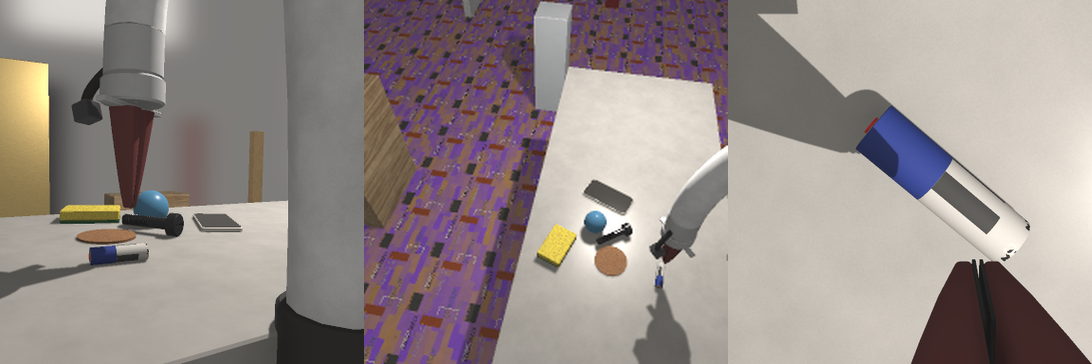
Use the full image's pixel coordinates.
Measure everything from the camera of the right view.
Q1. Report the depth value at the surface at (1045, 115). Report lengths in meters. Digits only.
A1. 0.167

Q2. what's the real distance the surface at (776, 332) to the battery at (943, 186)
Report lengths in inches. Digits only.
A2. 4.5

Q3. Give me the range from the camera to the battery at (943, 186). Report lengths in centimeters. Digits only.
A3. 15.8

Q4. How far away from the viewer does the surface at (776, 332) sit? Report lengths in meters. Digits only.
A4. 0.208

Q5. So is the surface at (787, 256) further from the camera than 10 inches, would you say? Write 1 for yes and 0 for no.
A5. 0

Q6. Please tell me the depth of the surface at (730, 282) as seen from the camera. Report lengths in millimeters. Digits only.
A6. 203

